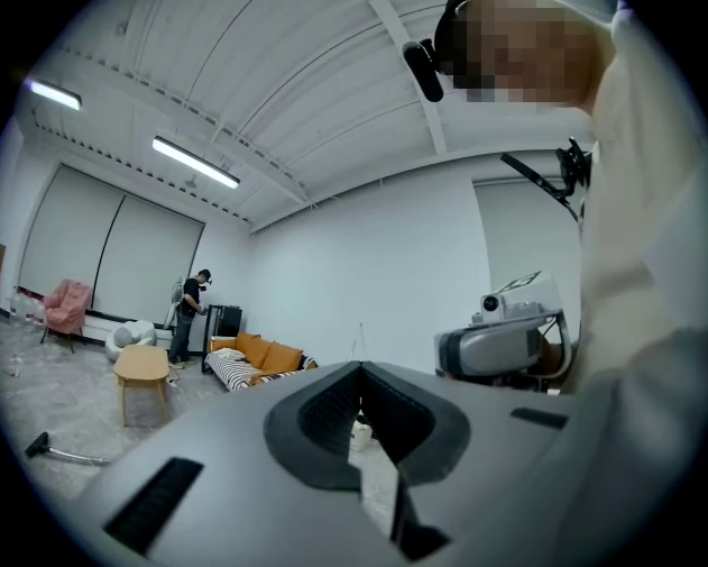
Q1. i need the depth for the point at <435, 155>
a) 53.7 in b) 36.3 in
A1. a)

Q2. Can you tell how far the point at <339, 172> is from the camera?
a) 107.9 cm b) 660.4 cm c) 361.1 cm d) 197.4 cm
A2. d)

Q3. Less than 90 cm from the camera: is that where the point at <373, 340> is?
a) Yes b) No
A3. b)

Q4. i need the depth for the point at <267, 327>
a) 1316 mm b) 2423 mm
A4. b)

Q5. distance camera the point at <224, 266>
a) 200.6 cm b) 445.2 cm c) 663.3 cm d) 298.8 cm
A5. d)

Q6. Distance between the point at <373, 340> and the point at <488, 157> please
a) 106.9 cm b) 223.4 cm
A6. b)

